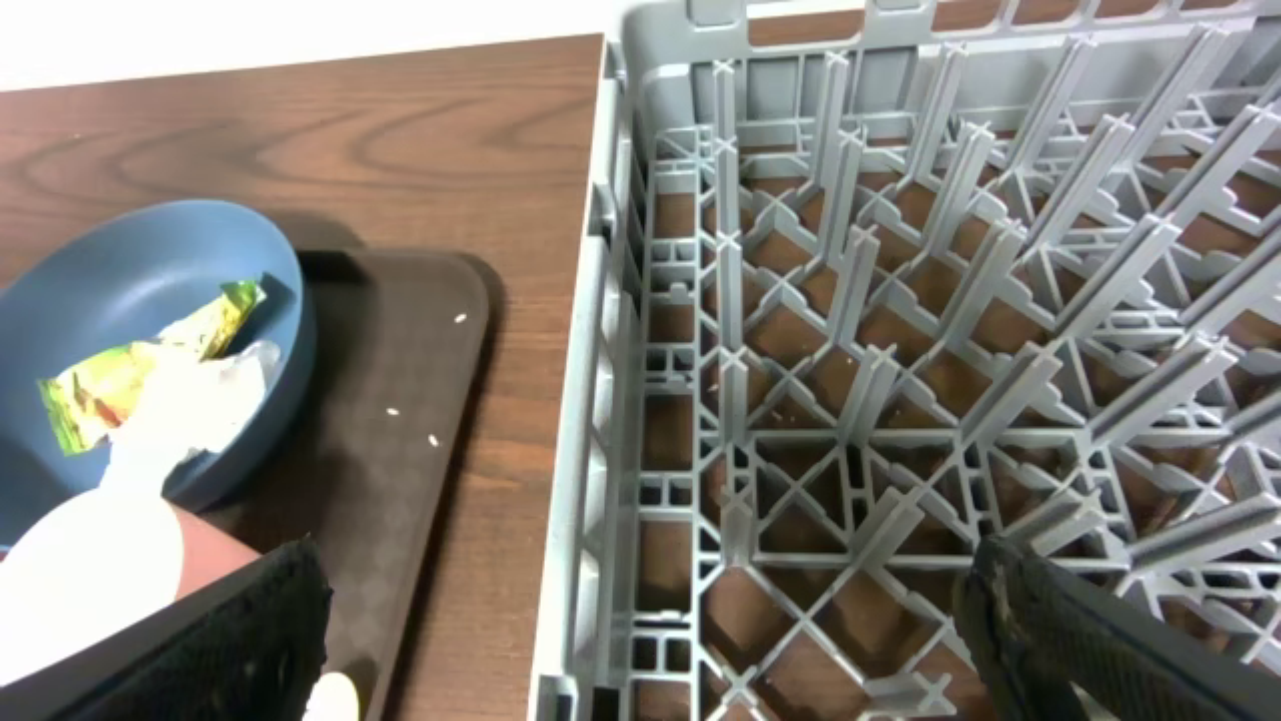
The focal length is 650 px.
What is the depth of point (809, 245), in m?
0.348
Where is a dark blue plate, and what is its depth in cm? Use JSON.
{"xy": [145, 269], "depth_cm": 38.9}
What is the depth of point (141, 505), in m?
0.237
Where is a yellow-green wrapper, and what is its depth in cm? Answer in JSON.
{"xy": [91, 393], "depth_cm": 34.3}
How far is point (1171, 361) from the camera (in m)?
0.228
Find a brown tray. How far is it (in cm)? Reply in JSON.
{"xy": [345, 489], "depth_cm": 32.9}
